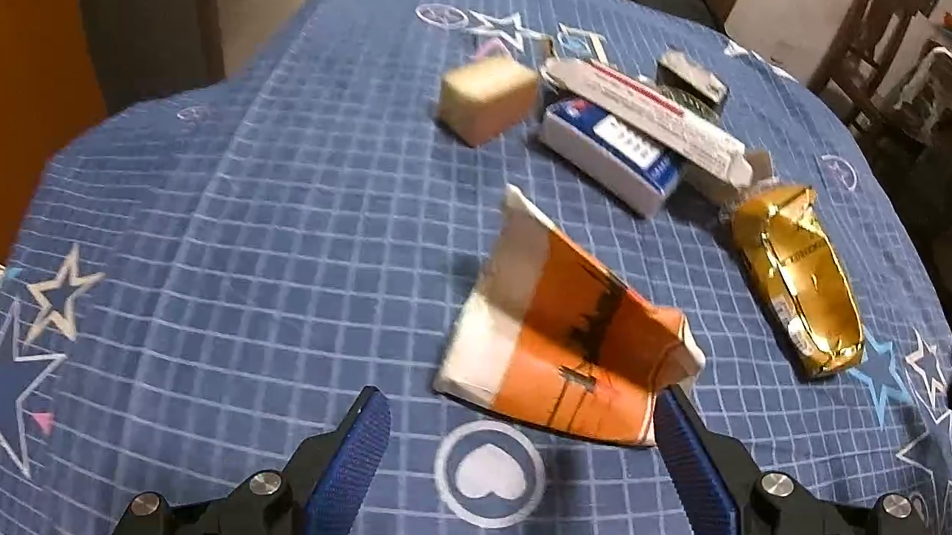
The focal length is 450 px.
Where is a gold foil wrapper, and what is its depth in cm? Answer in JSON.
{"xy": [800, 280], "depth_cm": 19.5}
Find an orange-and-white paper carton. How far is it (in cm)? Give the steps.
Location: (568, 339)
Edge pixels: (472, 288), (697, 374)
Size in pixels = √((697 − 472)² + (374 − 288)²) = 241 px
True size ≈ 8.6 cm
Distance = focal length × true size / size in pixels = 450 × 8.6 / 241 = 16.1 cm
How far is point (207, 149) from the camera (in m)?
0.177
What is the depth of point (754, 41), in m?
1.349
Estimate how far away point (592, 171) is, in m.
0.218
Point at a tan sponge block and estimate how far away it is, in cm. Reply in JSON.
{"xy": [487, 100], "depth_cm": 20.5}
